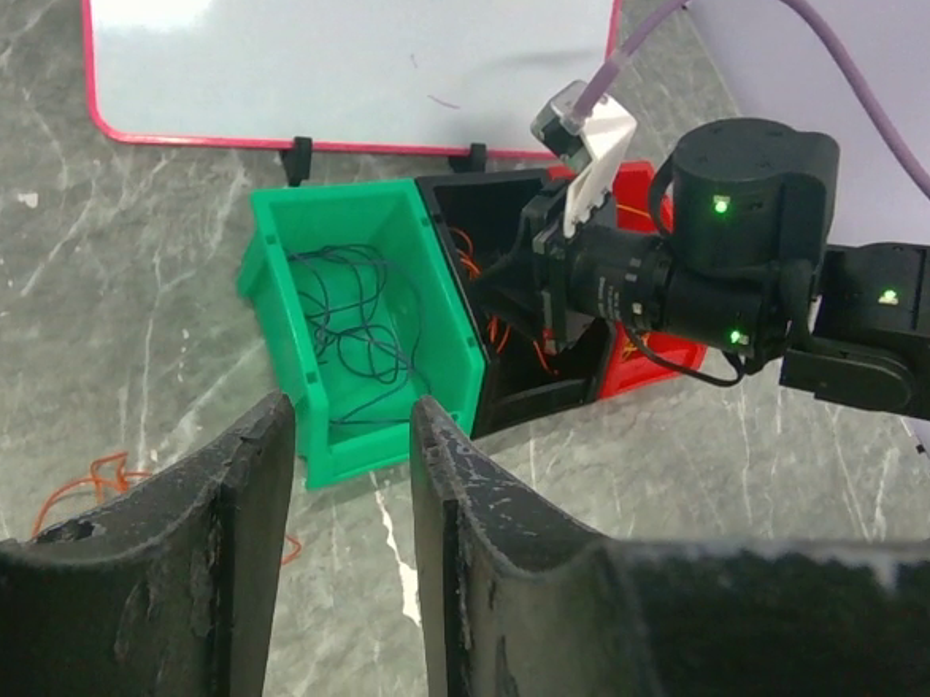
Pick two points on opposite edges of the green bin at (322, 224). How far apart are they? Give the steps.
Actual span ≈ 12.8 cm
Opposite edges: (268, 347), (452, 282)
Span in the image = sqrt((452 - 268)^2 + (347 - 282)^2) = 195 px
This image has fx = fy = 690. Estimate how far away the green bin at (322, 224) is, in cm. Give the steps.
Depth = focal length * actual span / span in the image = 690 * 12.8 / 195 = 45.3 cm
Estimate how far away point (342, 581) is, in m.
0.43
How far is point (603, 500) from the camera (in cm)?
53.0
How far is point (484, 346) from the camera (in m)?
0.44
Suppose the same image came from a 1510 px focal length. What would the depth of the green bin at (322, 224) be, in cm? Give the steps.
Depth = focal length * actual span / span in the image = 1510 * 12.8 / 195 = 99.1 cm
